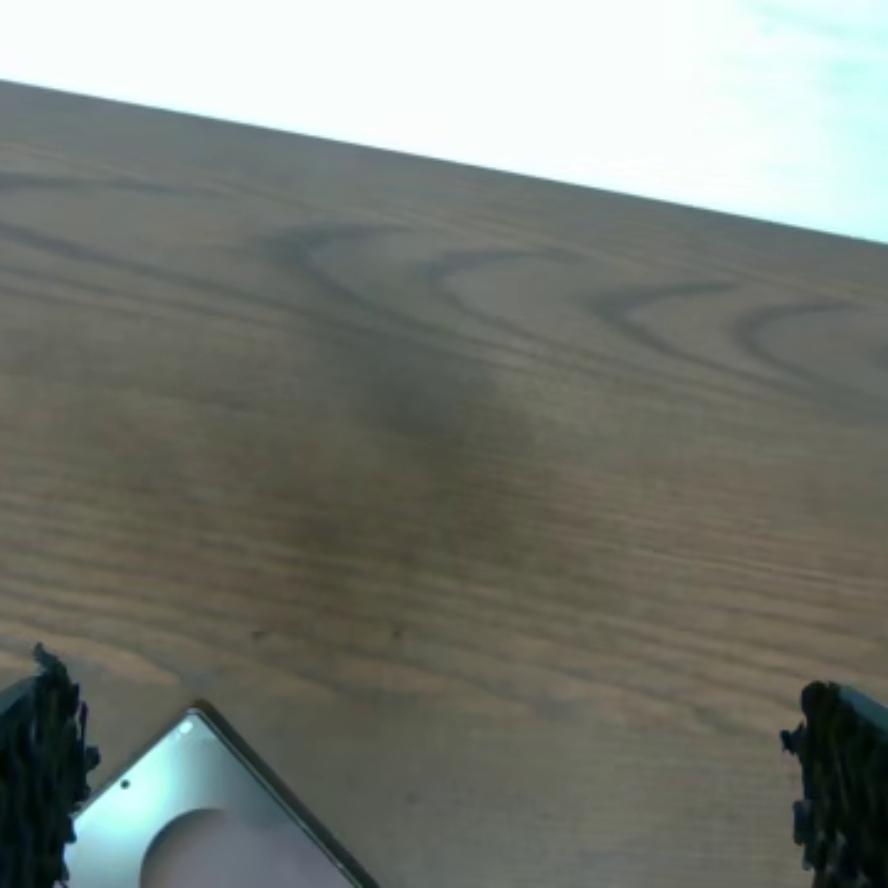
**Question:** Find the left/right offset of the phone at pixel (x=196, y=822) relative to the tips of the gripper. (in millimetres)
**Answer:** left: 106mm

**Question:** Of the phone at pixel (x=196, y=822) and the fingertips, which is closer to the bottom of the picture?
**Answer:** the phone at pixel (x=196, y=822)

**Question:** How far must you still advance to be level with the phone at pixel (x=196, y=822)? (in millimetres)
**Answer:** 148mm

